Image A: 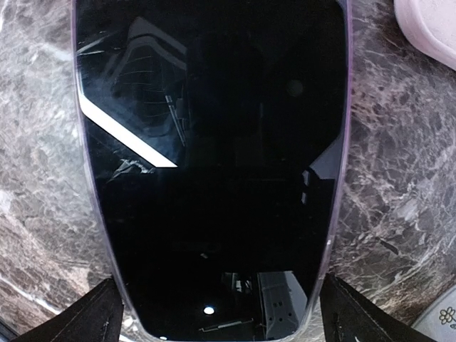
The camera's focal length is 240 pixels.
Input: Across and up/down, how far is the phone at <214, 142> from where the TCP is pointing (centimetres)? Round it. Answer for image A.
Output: 0 to the left, then 7 up
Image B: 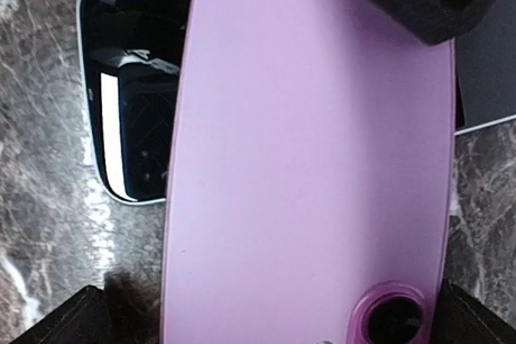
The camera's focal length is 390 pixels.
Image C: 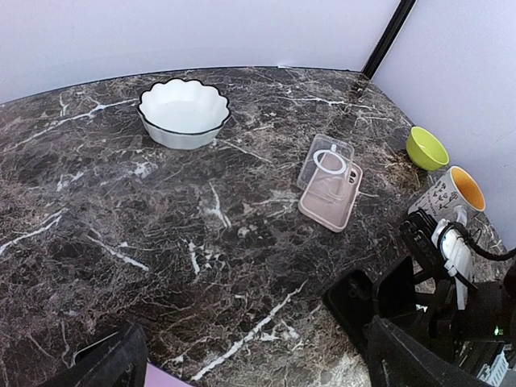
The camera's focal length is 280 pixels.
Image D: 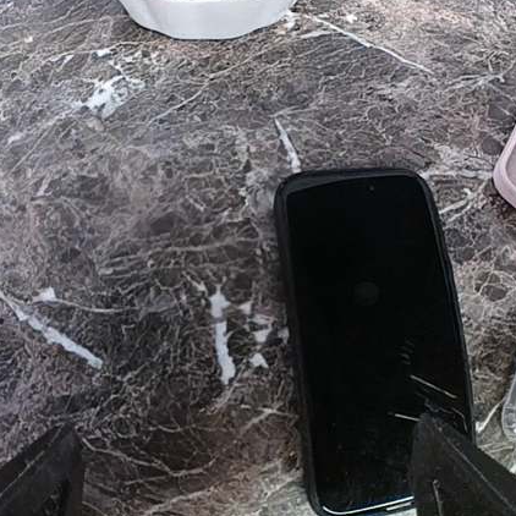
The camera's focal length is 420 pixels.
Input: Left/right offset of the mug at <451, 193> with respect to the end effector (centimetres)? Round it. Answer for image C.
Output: 29 to the right
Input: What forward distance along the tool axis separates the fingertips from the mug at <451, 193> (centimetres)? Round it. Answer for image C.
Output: 25
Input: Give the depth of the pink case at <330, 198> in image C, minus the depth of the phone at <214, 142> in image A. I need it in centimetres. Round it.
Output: 33
